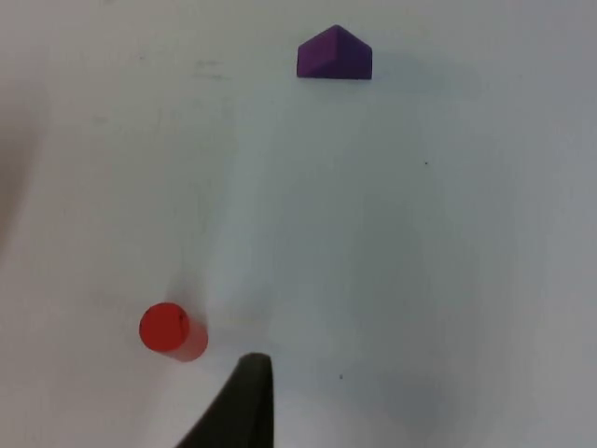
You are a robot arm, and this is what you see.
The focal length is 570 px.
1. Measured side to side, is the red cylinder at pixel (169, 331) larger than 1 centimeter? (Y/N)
Y
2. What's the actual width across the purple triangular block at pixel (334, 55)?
4.0 centimeters wide.
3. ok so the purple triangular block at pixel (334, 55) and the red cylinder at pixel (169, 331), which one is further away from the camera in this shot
It would be the purple triangular block.
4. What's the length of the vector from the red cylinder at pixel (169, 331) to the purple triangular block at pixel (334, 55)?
Somewhere around 23.5 centimeters.
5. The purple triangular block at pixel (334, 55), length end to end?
Probably 5.8 centimeters.
